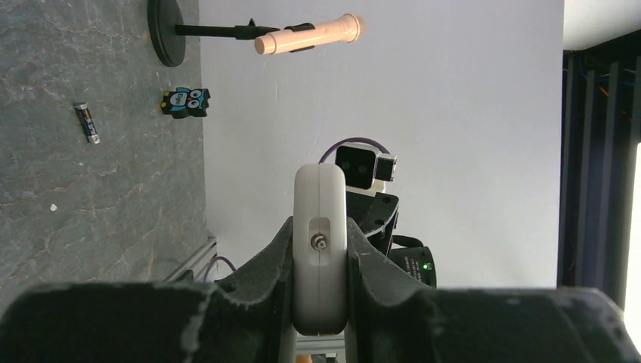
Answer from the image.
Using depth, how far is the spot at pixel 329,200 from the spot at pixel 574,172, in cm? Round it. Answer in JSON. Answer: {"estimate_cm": 255}
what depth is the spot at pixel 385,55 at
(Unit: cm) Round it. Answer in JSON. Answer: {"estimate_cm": 82}
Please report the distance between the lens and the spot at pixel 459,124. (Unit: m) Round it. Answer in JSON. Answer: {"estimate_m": 0.85}
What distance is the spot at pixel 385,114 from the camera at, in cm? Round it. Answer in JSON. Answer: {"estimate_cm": 83}
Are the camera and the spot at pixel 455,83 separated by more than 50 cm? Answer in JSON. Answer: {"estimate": true}
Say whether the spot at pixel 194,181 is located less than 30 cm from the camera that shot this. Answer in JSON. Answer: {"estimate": false}
